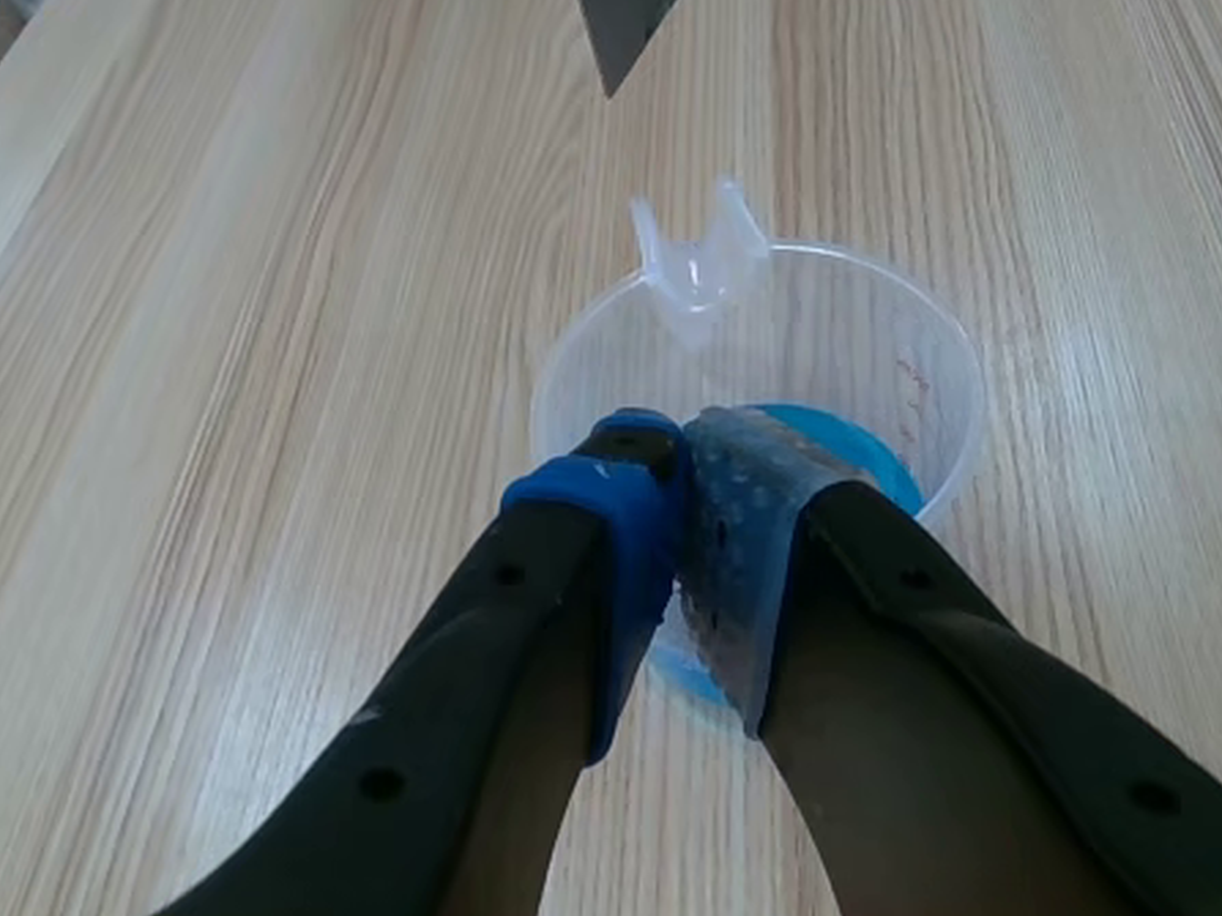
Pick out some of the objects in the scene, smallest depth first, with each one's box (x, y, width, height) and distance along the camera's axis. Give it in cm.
1. blue object: [500, 410, 192, 353], 11.0 cm
2. clear plastic cup: [530, 180, 454, 517], 25.6 cm
3. blue object: [653, 405, 271, 298], 26.7 cm

